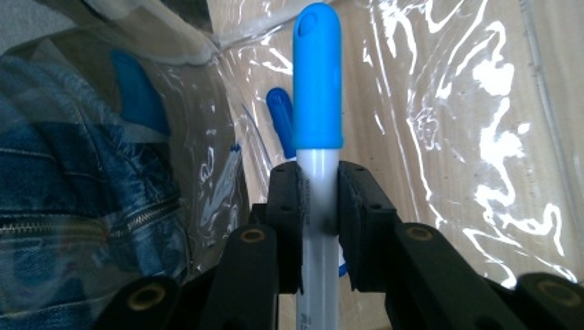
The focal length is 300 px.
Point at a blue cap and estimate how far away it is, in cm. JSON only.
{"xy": [317, 26], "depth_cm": 10.1}
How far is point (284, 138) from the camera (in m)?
0.204
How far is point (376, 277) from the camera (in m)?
0.080
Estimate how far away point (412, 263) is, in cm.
6.5
